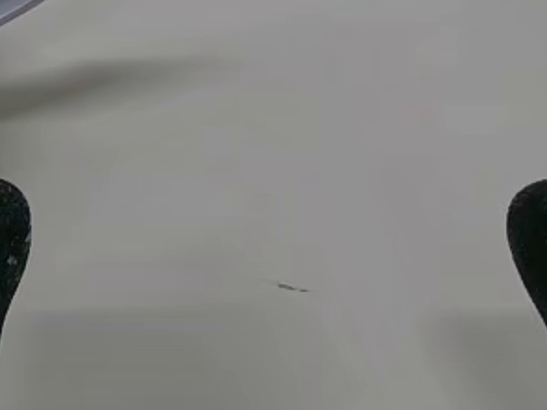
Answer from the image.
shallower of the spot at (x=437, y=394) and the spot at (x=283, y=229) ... The spot at (x=437, y=394)
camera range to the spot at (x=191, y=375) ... 14.0 cm
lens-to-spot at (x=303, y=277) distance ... 16.4 cm
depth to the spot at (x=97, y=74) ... 21.0 cm
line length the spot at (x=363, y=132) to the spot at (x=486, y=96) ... 4.3 cm
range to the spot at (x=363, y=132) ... 20.4 cm
